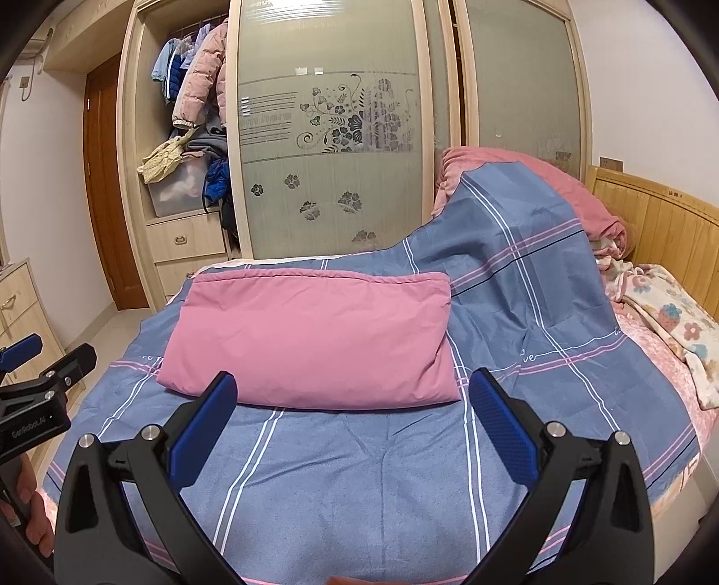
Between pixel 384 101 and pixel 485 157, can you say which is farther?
pixel 384 101

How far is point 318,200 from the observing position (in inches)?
41.23

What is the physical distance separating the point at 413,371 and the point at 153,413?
0.456m

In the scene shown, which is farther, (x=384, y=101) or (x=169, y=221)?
(x=169, y=221)

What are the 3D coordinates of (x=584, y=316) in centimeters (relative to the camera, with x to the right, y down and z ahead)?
(59.5, 5.5, 53.8)

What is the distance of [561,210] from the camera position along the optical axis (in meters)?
0.555

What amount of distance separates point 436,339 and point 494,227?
369 mm

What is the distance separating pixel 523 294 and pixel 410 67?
3.108 ft

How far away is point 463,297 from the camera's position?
27.08 inches

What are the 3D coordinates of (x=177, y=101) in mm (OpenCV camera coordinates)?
(-744, -806, 760)

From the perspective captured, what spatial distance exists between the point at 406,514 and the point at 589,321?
642 millimetres

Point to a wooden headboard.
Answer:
[661, 234]

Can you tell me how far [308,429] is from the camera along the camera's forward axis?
1.238ft

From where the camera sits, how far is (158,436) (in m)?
0.060

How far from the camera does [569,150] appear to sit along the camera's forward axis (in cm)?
100.1

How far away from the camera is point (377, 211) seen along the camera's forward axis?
43.04 inches

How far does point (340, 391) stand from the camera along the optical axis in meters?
0.390

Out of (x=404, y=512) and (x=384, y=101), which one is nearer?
(x=404, y=512)
